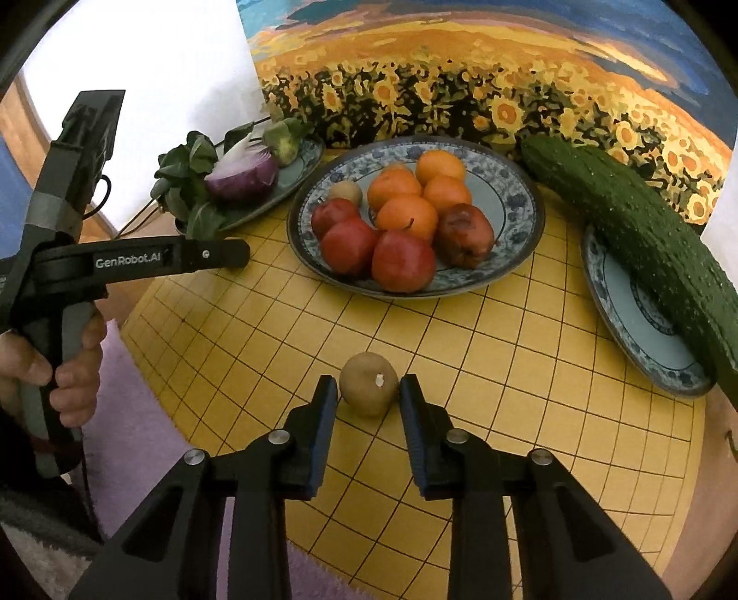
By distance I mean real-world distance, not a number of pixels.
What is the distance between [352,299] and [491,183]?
14.0 cm

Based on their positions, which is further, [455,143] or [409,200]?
[455,143]

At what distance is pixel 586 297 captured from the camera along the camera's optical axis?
13.3cm

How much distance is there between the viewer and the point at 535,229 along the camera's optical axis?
0.144m

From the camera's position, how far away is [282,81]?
233mm

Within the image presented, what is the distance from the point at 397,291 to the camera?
129 mm

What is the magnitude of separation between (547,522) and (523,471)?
0.023 metres

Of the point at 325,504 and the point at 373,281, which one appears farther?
the point at 373,281

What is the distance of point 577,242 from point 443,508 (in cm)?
18.3

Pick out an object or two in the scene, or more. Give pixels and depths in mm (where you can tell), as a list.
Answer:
- smaller blue plate (641, 323)
- long cucumber (646, 230)
- blue patterned fruit plate (516, 203): 169 mm

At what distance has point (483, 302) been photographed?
147 mm

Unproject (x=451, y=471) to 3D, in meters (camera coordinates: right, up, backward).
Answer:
(0.023, -0.046, -0.068)

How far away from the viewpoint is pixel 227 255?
16.9 centimetres

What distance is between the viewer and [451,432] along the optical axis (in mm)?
80

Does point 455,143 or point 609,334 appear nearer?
point 609,334

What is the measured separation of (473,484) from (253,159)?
25.1 cm

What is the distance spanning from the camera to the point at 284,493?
2.52 inches

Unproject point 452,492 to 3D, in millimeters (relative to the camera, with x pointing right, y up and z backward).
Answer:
(23, -51, -64)
